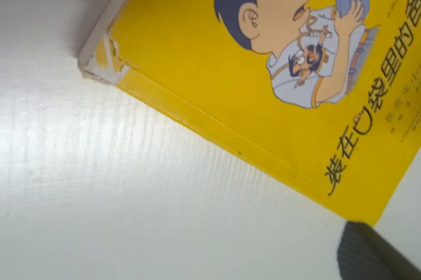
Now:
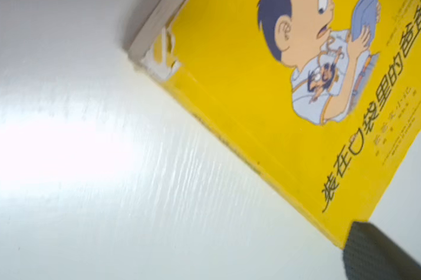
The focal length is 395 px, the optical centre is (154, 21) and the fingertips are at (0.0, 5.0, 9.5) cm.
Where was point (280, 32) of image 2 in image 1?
[246, 20]
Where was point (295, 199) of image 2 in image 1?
[291, 185]
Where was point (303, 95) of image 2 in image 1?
[285, 80]
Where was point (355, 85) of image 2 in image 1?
[351, 63]
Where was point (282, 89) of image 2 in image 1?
[258, 77]
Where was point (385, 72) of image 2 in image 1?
[391, 44]
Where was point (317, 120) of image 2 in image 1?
[308, 104]
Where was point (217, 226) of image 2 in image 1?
[207, 211]
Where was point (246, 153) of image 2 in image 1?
[224, 144]
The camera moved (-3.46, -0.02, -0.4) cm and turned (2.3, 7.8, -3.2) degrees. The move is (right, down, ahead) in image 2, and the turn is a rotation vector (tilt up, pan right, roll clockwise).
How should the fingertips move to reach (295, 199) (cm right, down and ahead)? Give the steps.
In image 1: (291, 185)
Lens distortion: small
Without the rotation = (291, 185) rotated by (-2.3, -7.8, 3.2) degrees = (226, 204)
Disparity in x = 226 - 295 = -69 px
Pixels from centre = 226 - 154 = 72 px
Depth = (focal length * move right - pixels from centre * move ahead) / disparity = (395 * (-3.46) - 72 * (-0.4)) / (-69) = (-1366.7 - (-28.8)) / (-69) = -1337.9 / (-69) = 19.4 cm
Right of the camera: about 6.9 cm
Down from the camera: about 8.2 cm
From the fingertips = (right, down, depth) - fingertips = (6.9, 8.2, 19.4) - (0.0, 5.0, 9.5) = (6.9, 3.2, 9.9) cm
Between the fingers? no
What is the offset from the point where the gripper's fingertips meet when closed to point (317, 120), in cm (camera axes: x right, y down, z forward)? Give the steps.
In image 1: (308, 104)
Lens distortion: small
Without the rotation = (308, 104) rotated by (-2.3, -7.8, 3.2) degrees = (245, 124)
Disparity in x = 245 - 317 = -72 px
Pixels from centre = 245 - 154 = 91 px
Depth = (focal length * move right - pixels from centre * move ahead) / disparity = (395 * (-3.46) - 91 * (-0.4)) / (-72) = (-1366.7 - (-36.4)) / (-72) = -1330.3 / (-72) = 18.5 cm
Right of the camera: about 7.6 cm
Down from the camera: about 4.4 cm
From the fingertips = (right, down, depth) - fingertips = (7.6, 4.4, 18.5) - (0.0, 5.0, 9.5) = (7.6, -0.6, 9.0) cm
Between the fingers? no
